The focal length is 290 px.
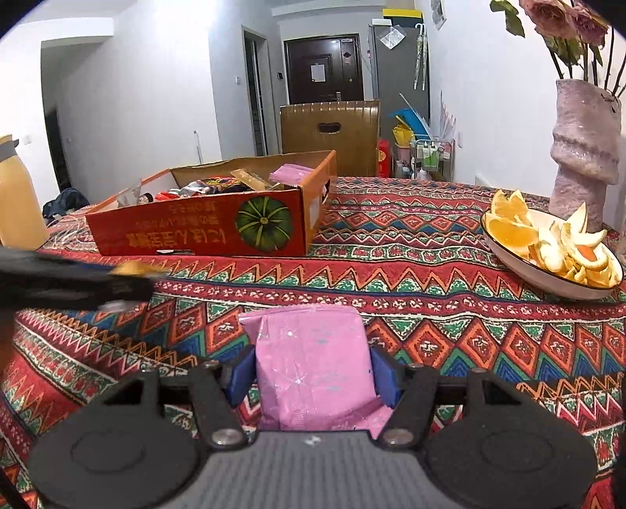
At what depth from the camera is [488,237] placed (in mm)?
235

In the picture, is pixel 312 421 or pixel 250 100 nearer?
pixel 312 421

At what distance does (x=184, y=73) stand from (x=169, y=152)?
2.853 ft

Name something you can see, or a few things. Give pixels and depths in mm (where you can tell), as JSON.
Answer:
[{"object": "pale purple vase", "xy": [585, 149]}, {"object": "pink snack packet", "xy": [315, 364], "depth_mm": 125}, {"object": "yellow flask", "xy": [18, 196]}]

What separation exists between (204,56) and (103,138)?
174.5 centimetres

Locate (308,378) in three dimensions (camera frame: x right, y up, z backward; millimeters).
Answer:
(-3, -41, -120)

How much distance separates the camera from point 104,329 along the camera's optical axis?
0.213m

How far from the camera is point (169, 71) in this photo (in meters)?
2.070

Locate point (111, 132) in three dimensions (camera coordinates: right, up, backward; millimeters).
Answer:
(-2450, 1814, -2526)

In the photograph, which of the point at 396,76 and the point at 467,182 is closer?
the point at 467,182

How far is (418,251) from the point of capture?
0.920 feet

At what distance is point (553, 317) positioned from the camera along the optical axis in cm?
17.7

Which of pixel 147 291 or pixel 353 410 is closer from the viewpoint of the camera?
pixel 353 410

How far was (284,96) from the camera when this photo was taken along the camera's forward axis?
3.901 meters

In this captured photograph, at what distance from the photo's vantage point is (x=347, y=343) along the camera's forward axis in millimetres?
132

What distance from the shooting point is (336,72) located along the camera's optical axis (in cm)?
364.4

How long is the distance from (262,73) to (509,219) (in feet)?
13.692

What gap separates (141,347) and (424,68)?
302.9 centimetres
